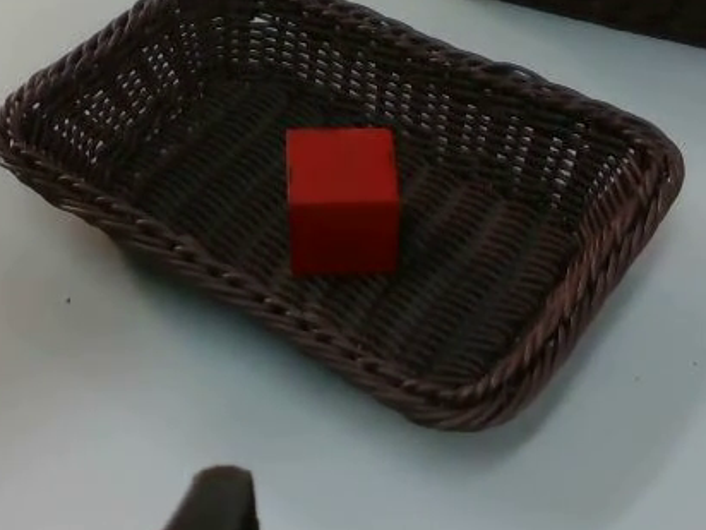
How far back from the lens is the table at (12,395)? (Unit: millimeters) 466 mm
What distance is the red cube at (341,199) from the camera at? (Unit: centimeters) 46.1 cm
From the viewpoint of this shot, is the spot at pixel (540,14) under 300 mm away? No
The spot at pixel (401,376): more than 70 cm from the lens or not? No
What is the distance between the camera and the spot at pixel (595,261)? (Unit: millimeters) 436 mm
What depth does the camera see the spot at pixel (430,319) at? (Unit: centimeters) 48.1 cm
